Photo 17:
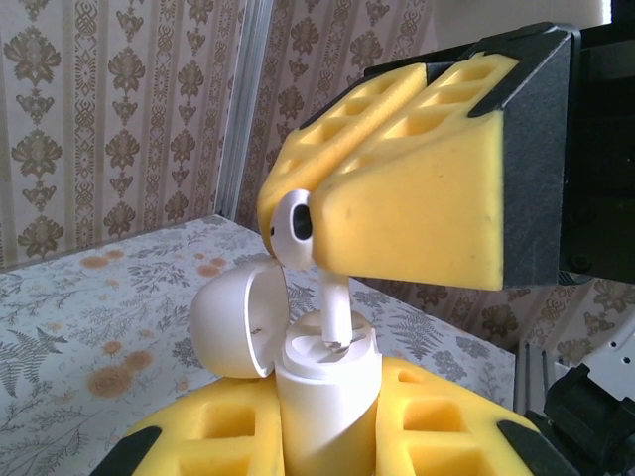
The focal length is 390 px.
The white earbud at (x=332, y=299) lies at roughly 72 millimeters from the camera.
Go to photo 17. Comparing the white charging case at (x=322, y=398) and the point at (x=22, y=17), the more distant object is the point at (x=22, y=17).
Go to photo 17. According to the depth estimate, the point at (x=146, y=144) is 727 millimeters from the camera.
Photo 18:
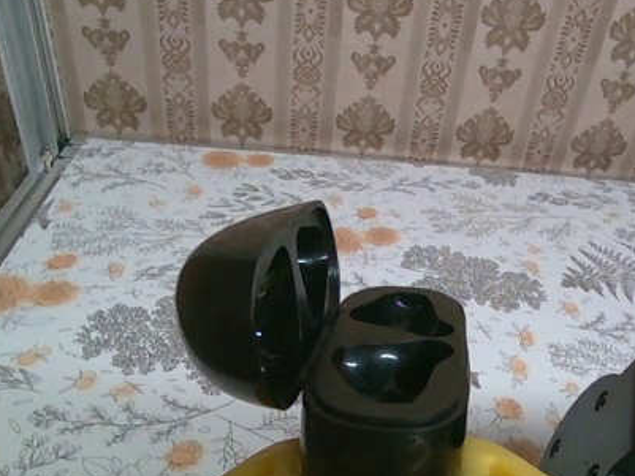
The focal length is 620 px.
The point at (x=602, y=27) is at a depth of 642 millimeters.
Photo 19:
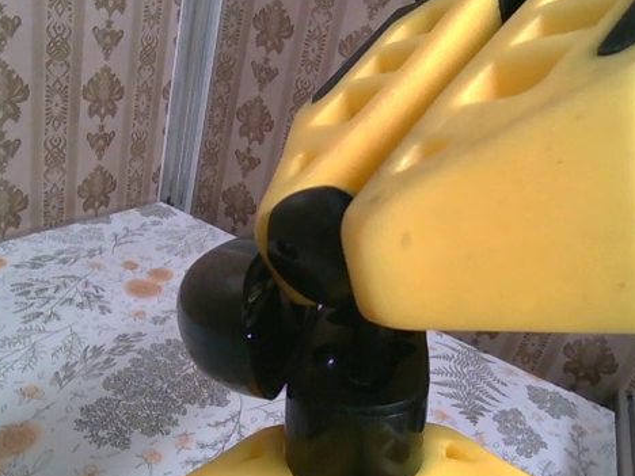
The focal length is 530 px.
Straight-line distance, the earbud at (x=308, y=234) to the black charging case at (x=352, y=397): 22 millimeters.
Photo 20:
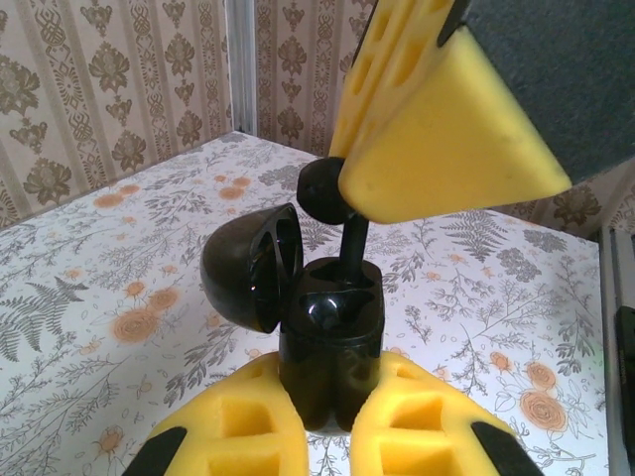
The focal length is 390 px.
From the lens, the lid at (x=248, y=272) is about 75 millimeters away.
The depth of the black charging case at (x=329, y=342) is 75 millimeters.
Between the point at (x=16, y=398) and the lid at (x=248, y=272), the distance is 369 millimeters.
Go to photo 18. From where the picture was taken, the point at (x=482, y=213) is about 627 millimeters away.
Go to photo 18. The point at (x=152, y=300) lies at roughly 496 millimeters from the camera.
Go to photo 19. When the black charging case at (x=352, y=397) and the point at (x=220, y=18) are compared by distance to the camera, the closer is the black charging case at (x=352, y=397).
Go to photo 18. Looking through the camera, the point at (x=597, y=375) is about 455 millimeters away.
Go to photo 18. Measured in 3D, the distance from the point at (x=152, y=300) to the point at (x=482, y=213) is 335 millimeters.
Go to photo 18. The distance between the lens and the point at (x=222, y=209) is 602 millimeters.
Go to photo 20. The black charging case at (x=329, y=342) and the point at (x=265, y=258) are 23 millimeters apart.
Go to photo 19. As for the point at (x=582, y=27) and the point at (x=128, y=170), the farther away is the point at (x=128, y=170).
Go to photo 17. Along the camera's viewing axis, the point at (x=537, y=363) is 683 millimeters out.
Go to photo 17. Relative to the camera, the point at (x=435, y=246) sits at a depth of 71 millimeters.
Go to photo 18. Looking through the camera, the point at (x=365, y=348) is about 85 millimeters away.
